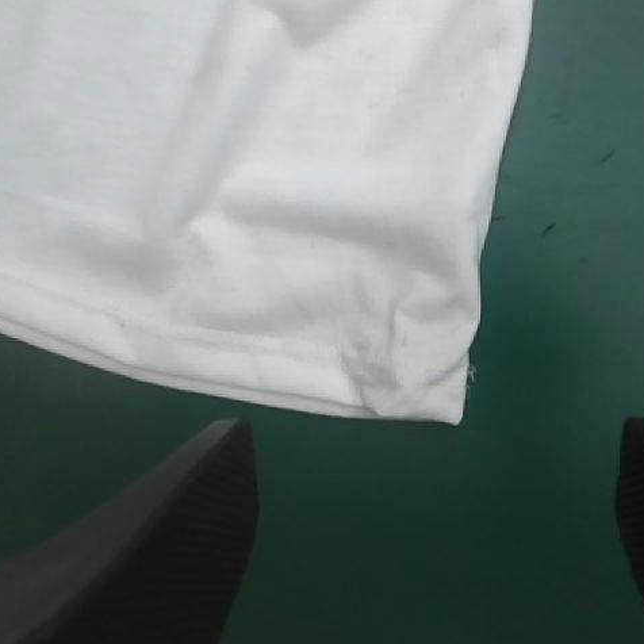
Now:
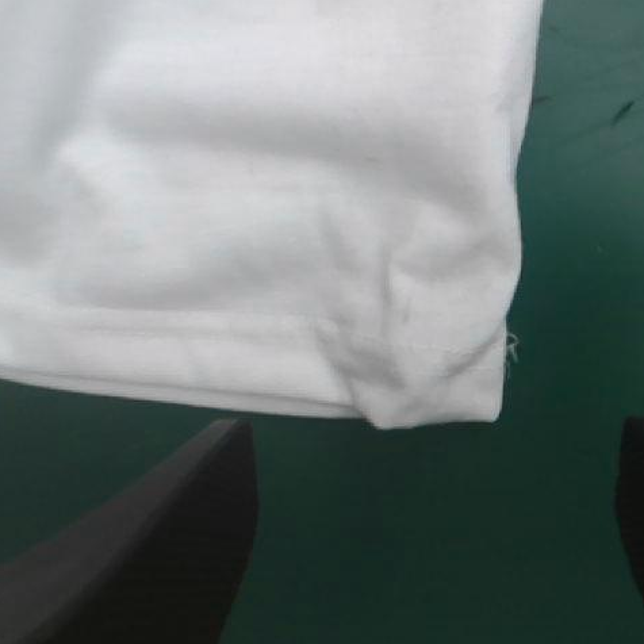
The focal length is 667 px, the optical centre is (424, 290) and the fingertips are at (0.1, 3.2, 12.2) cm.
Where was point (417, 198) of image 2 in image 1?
[416, 269]
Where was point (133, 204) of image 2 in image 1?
[233, 262]
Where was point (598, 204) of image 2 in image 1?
[531, 283]
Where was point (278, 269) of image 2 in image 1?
[321, 311]
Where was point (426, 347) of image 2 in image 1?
[415, 363]
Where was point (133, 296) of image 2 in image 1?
[223, 322]
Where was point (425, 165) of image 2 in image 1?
[423, 248]
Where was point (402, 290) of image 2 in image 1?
[402, 326]
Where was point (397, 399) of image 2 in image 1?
[393, 396]
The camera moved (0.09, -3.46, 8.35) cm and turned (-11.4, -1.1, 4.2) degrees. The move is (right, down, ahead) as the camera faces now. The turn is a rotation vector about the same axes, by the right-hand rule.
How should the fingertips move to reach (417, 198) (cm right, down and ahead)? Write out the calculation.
In image 1: (416, 269)
Lens distortion: small
With the camera's turn undone = (416, 269) rotated by (11.4, 1.1, -4.2) degrees = (422, 134)
Disparity in y = 134 - 198 = -64 px
Pixels from centre = 134 - 290 = -156 px
Depth = (focal length * move down - pixels from centre * move ahead) / disparity = (667 * (-3.46) - (-156) * 8.35) / (-64) = (-2307.82 - (-1302.6)) / (-64) = -1005.22 / (-64) = 15.7 cm
Right of the camera = (x - centre x) * depth / focal length = (417 - 424) * 15.7 / 667 = -0.2 cm
Down from the camera = (y - centre y) * depth / focal length = (198 - 290) * 15.7 / 667 = -2.2 cm
From the fingertips = (right, down, depth) - fingertips = (-0.2, -2.2, 15.7) - (0.1, 3.2, 12.2) = (-0.3, -5.4, 3.5) cm
Between the fingers? no
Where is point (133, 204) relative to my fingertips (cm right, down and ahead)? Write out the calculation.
In image 1: (233, 262)
Lens distortion: small
With the camera's turn undone = (233, 262) rotated by (11.4, 1.1, -4.2) degrees = (235, 141)
Disparity in x = 235 - 133 = 102 px
Pixels from centre = 235 - 424 = -189 px
Depth = (focal length * move right - pixels from centre * move ahead) / disparity = (667 * 0.09 - (-189) * 8.35) / 102 = (60.03 - (-1578.15)) / 102 = 1638.18 / 102 = 16.1 cm
Right of the camera = (x - centre x) * depth / focal length = (133 - 424) * 16.1 / 667 = -7.0 cm
Down from the camera = (y - centre y) * depth / focal length = (204 - 290) * 16.1 / 667 = -2.1 cm
From the fingertips = (right, down, depth) - fingertips = (-7.0, -2.1, 16.1) - (0.1, 3.2, 12.2) = (-7.1, -5.3, 3.9) cm
Between the fingers? no
